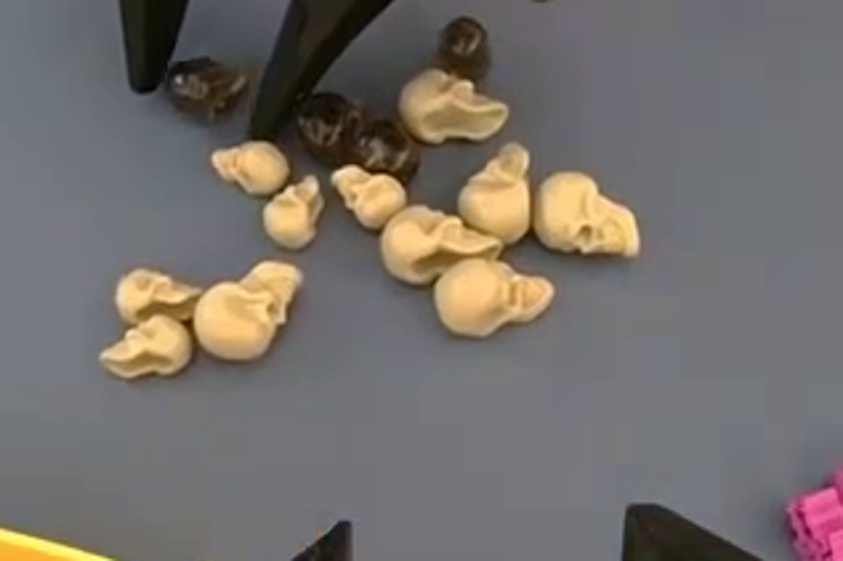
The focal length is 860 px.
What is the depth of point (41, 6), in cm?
30.3
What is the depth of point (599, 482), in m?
0.23
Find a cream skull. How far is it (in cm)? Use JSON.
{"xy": [583, 227], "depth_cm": 25.4}
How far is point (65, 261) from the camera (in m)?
0.26
